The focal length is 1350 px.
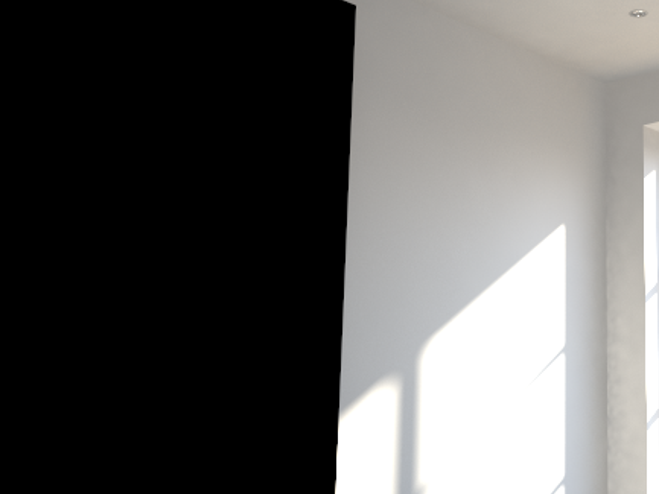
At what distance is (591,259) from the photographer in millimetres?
4999

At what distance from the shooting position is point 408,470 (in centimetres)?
421

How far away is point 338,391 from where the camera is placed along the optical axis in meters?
3.79

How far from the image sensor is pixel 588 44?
4.81 metres

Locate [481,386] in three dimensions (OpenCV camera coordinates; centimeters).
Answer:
(51, 47, 449)

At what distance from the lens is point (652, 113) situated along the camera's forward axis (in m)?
5.02

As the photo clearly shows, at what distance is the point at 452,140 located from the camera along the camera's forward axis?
4556 millimetres

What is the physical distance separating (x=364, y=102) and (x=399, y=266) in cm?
54

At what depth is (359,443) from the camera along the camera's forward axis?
4.09 metres

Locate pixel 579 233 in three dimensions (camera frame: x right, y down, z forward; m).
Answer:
(0.93, -0.05, 4.97)

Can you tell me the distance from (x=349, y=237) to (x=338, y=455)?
663mm

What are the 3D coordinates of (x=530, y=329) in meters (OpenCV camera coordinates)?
(0.71, 0.29, 4.70)

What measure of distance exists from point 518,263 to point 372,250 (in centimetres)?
71

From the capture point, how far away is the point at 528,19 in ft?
15.1

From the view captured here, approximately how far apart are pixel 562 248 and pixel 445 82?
0.79m

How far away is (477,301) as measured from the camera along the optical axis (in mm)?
4535
